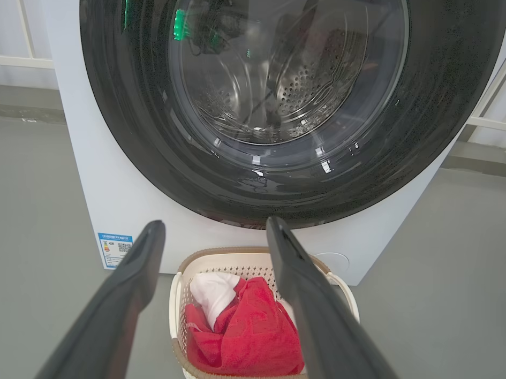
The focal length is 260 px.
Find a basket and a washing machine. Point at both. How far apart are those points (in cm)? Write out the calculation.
Basket: at (243, 262), depth ≈ 48.6 cm
Washing machine: at (263, 105), depth ≈ 37.7 cm
Difference across the image ≈ 26.3 cm
Depth difference = 48.6 - 37.7 = 10.9 cm
Total distance = √(difference across the image² + depth difference²) = √(26.3² + 10.9²) = 28.5 cm
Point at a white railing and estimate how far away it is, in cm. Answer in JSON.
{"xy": [13, 61], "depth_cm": 90.4}
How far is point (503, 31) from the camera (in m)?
0.258
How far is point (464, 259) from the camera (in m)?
0.693
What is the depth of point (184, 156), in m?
0.374
